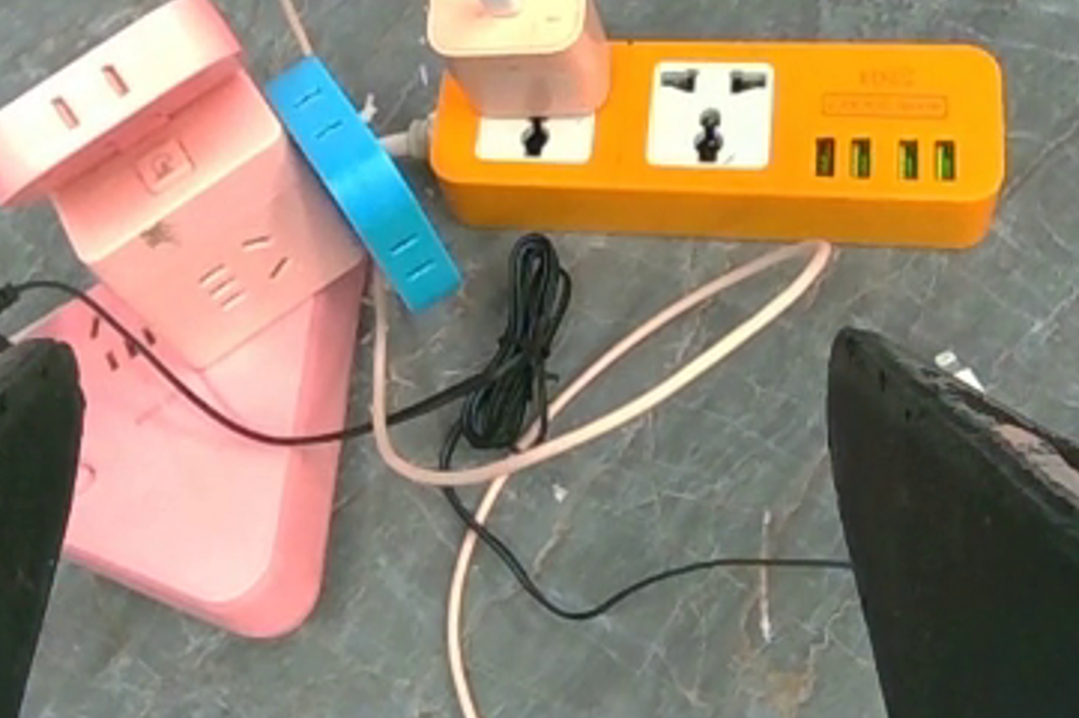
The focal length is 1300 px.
Input: From the camera's view, to catch the orange socket strip before it topples sideways into the plug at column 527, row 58, put the support on its left or right side?
Output: left
Input: From the camera's view, which side of the orange socket strip should you push, left or right, to slide it toward the plug?
Output: right
